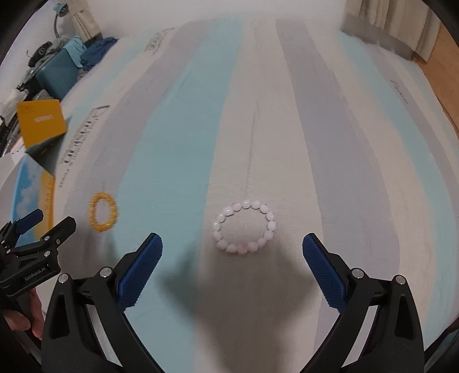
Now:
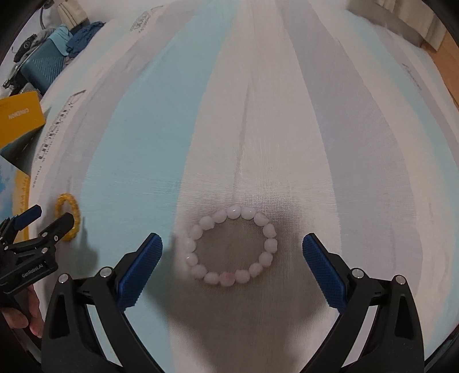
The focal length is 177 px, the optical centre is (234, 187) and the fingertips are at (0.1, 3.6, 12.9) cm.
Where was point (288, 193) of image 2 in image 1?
[283, 192]
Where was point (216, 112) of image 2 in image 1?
[231, 133]
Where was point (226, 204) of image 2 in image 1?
[240, 199]
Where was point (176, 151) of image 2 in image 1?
[203, 162]
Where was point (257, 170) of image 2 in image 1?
[261, 176]
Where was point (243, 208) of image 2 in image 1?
[253, 201]
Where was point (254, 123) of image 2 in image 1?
[259, 142]
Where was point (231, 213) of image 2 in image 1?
[244, 204]
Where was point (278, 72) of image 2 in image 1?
[277, 100]
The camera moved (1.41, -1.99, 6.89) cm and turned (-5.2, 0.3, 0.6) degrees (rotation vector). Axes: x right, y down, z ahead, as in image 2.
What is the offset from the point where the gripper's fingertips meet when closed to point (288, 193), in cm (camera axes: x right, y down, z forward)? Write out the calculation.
In image 1: (283, 192)
Lens distortion: small
Without the rotation = (283, 192) rotated by (5.2, -0.3, -0.6) degrees = (282, 175)
Parallax in y = 175 − 193 = -18 px
Pixels from centre = 175 − 187 = -12 px
Depth = (focal length × move down − pixels from centre × move ahead) / parallax = (177 × (-1.99) − (-12) × 6.89) / (-18) = (-352.23 − (-82.68)) / (-18) = -269.55 / (-18) = 15.0 cm
Right of the camera ≈ 4.7 cm
Down from the camera ≈ 0.6 cm
Offset = (right, down, depth) − fingertips = (4.7, 0.6, 15.0) − (0.1, 3.6, 12.9) = (4.6, -3.0, 2.1) cm
Between the fingers? no
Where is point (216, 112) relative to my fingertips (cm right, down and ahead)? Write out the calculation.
In image 1: (231, 133)
Lens distortion: too large to triangulate
Estimated depth ≈ 19.3 cm
Right of the camera ≈ -2.0 cm
Down from the camera ≈ -8.7 cm
Offset = (right, down, depth) − fingertips = (-2.0, -8.7, 19.3) − (0.1, 3.6, 12.9) = (-2.1, -12.3, 6.4) cm
Between the fingers? no
